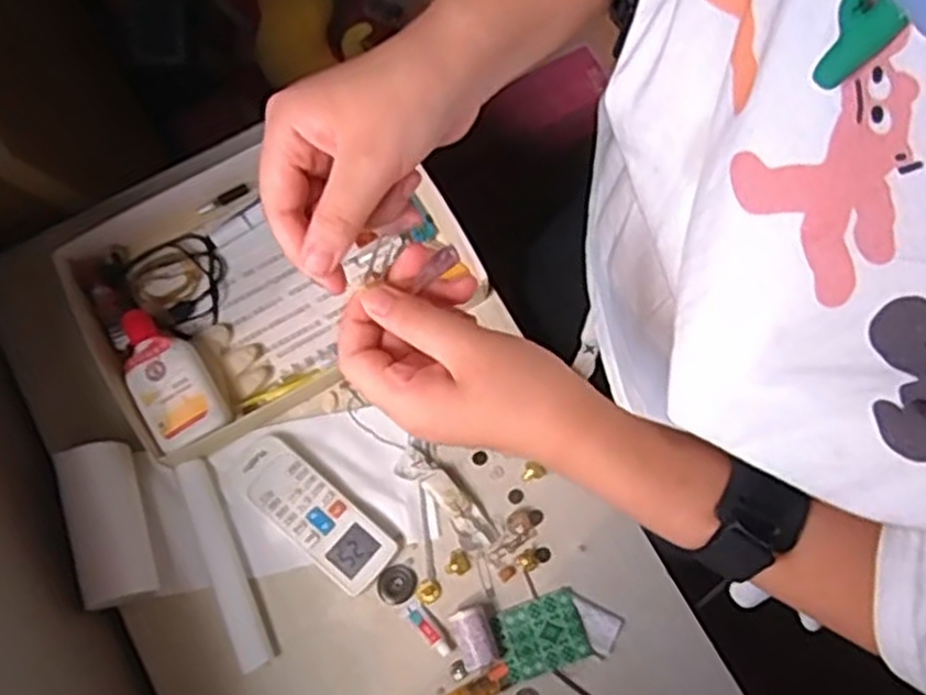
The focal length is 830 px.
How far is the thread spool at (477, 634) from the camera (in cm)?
65.3
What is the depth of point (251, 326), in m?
0.70
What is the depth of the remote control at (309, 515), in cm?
68.1
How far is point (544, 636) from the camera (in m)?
0.66
